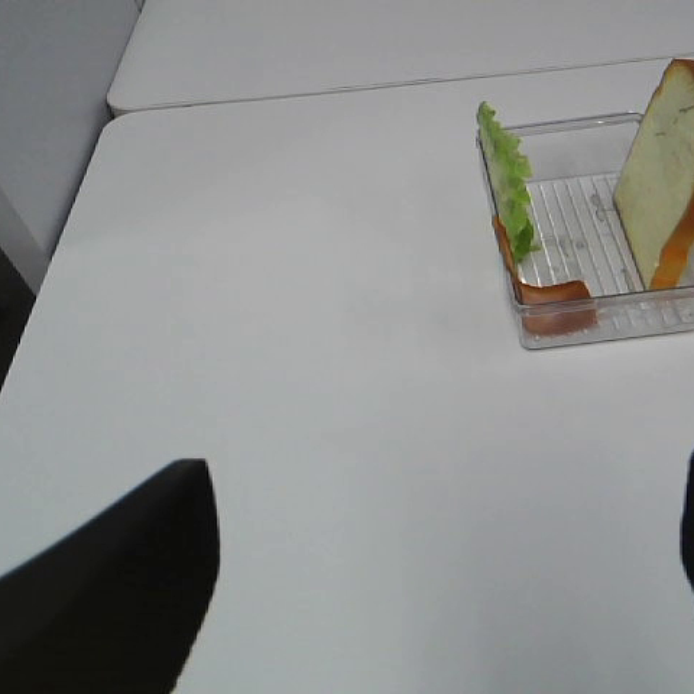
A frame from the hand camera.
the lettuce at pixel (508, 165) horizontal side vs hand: Right
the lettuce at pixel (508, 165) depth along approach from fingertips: 15 in
